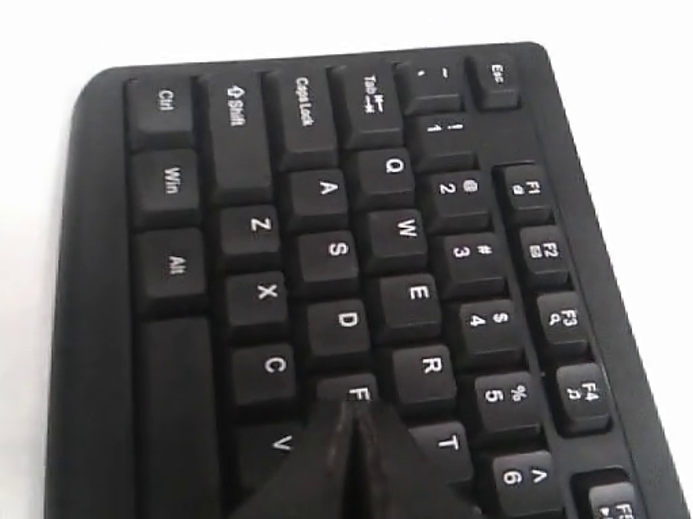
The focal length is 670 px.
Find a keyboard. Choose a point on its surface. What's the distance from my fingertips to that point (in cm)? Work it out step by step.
Where the fingertips would meet: pixel (353, 486), depth ≈ 12.0 cm
Keyboard: pixel (183, 205), depth ≈ 17.1 cm
Forward = object depth - fingertip depth = 17.1 - 12.0 = 5.1 cm
Right of the fingertips ≈ -4.3 cm
Down from the fingertips ≈ -5.8 cm
Total distance = √(forward² + right² + down²) = √(5.1² + (-4.3)² + (-5.8)²) = 8.8 cm
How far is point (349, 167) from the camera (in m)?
0.18
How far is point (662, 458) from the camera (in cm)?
16.1
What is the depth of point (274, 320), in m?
0.16
